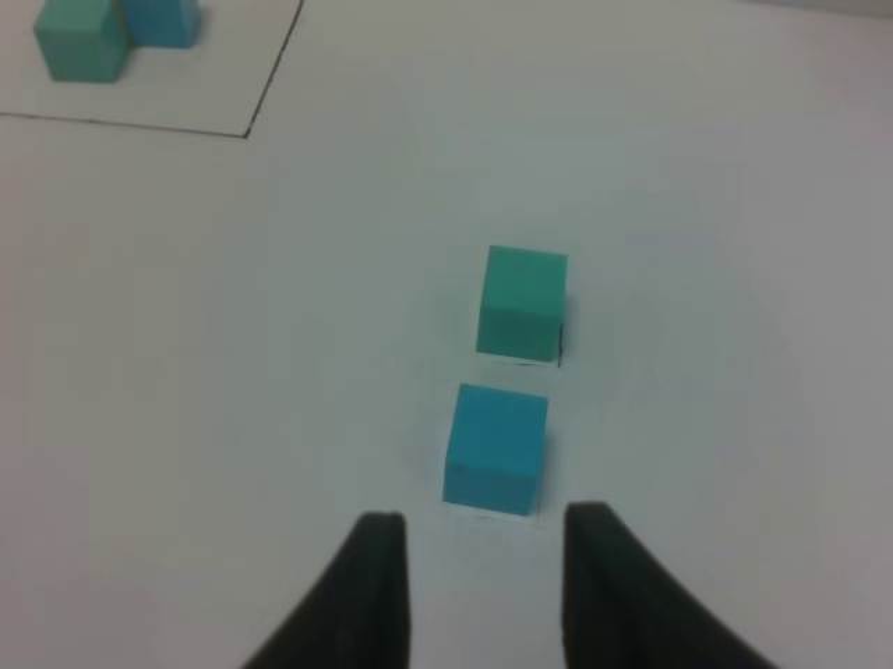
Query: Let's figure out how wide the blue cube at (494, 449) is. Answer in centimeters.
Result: 4.1 centimeters
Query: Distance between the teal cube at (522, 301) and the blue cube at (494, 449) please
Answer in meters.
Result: 0.084 meters
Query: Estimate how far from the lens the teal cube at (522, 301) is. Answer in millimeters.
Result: 414 millimeters
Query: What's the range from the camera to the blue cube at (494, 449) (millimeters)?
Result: 363 millimeters
